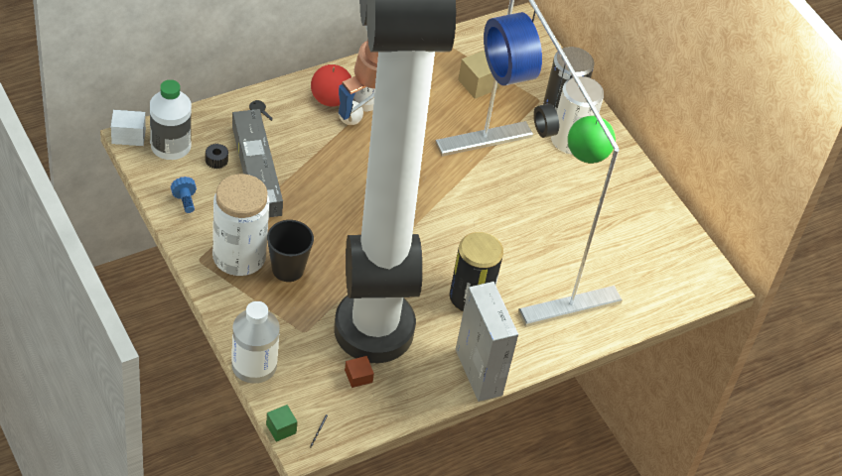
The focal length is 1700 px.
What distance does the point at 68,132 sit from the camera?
3037 mm

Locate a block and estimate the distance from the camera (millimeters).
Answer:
(281, 422), 2349 millimeters

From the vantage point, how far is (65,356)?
2.23 meters

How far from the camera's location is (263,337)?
235.1 centimetres

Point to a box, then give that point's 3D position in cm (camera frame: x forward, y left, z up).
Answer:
(257, 155), at (264.4, 25.4, 12.9)

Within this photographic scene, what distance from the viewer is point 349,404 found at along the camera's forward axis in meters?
2.42

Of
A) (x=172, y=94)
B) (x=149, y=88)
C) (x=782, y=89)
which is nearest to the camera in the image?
(x=782, y=89)

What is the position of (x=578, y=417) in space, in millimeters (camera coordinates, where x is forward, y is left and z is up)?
(3264, -303, -347)

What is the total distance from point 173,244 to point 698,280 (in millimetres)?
809

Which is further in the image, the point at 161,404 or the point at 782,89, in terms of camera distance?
the point at 161,404

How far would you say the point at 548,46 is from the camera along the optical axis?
2.92 m

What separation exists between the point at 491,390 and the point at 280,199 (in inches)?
17.70

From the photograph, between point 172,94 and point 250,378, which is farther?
point 172,94

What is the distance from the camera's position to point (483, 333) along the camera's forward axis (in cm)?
235.9

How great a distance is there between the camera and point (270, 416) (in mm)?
2354

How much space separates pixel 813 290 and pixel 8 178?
6.253 feet

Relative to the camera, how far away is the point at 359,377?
7.942 ft

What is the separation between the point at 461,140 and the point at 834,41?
26.72 inches

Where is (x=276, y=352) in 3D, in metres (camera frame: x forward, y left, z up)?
(2.399, 0.204, -0.162)
